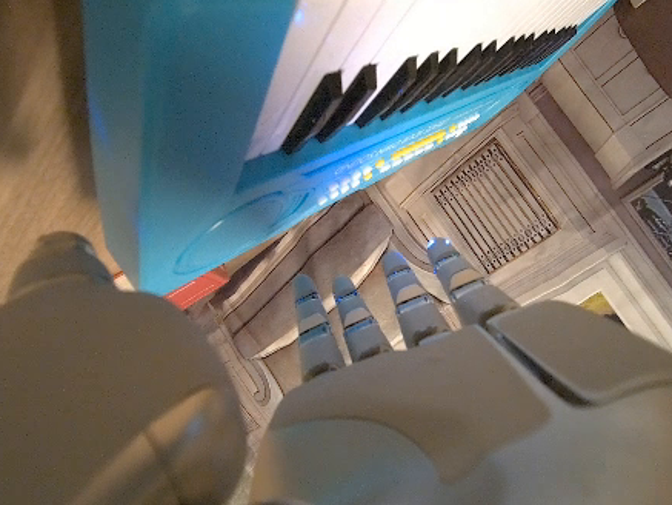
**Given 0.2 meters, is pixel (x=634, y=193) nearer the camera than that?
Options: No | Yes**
No

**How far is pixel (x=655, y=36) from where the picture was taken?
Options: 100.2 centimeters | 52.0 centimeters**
52.0 centimeters

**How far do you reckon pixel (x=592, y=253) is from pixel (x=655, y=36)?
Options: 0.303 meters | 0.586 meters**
0.303 meters

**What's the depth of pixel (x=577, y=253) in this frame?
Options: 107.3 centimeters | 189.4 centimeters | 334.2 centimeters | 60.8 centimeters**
60.8 centimeters

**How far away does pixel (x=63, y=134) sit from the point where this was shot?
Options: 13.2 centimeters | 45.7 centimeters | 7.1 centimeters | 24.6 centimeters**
13.2 centimeters

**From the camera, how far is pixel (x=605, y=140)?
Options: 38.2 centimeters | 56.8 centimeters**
56.8 centimeters

